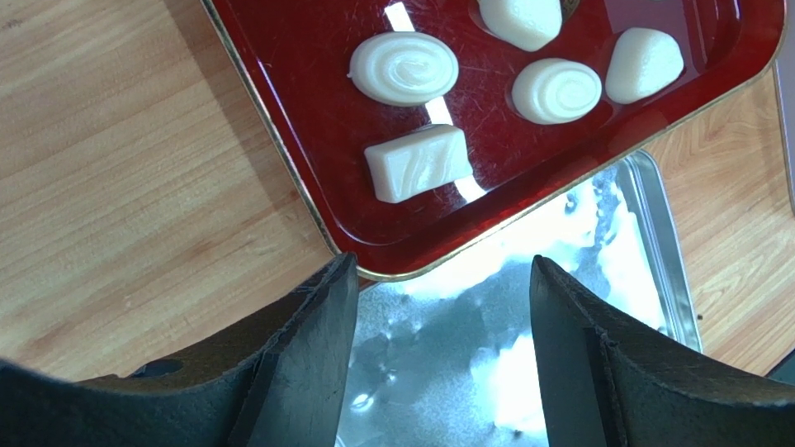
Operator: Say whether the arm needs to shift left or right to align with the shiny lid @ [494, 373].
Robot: Right.
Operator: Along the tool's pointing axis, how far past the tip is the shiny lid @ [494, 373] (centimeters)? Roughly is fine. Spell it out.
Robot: Two centimetres.
